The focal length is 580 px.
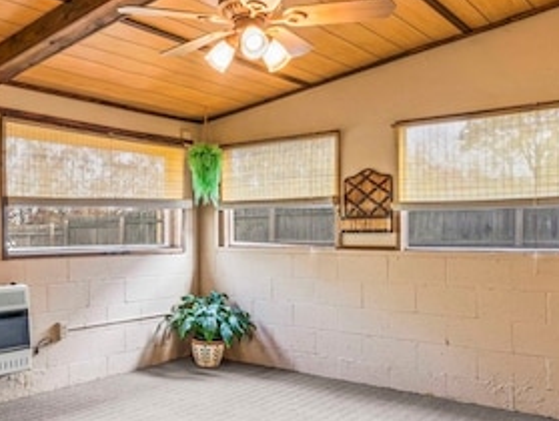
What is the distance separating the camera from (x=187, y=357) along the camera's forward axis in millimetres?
5501

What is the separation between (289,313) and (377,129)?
1.72m

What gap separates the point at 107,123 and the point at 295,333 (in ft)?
8.07

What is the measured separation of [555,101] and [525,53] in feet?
1.29

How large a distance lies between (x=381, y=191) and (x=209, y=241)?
1.75m

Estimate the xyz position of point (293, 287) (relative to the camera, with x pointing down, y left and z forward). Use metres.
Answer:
(0.68, -0.08, 5.22)

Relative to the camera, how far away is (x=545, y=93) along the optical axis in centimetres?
440

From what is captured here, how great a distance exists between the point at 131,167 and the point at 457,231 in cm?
268

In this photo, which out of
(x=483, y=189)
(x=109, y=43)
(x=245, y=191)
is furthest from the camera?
(x=245, y=191)

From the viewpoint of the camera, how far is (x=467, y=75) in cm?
462

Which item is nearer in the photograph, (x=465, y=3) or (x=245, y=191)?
(x=465, y=3)

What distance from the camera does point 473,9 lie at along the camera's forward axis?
4.21 m

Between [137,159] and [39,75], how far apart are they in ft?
4.23

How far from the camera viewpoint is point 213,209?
5.69 meters

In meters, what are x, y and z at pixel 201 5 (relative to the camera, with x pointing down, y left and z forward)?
(-1.21, 0.49, 3.45)

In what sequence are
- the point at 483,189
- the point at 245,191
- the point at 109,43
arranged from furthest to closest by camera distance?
the point at 245,191 > the point at 483,189 > the point at 109,43

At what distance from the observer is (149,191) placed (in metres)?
5.18

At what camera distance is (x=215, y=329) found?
16.9ft

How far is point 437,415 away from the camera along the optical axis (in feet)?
13.7

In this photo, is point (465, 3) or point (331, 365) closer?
point (465, 3)

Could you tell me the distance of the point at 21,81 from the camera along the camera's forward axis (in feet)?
13.2

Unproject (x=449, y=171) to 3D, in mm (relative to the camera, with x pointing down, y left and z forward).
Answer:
(-279, -1188, 4672)
